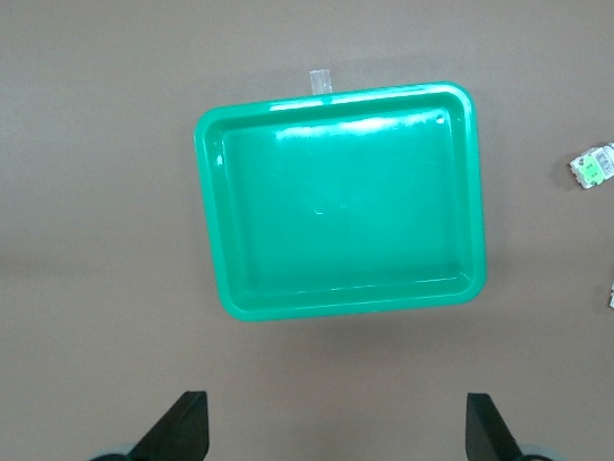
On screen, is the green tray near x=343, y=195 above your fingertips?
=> Yes.
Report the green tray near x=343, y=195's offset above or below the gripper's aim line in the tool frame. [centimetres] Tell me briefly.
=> About 8.0 cm up.
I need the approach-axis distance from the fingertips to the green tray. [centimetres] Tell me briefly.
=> 40.2 cm ahead.
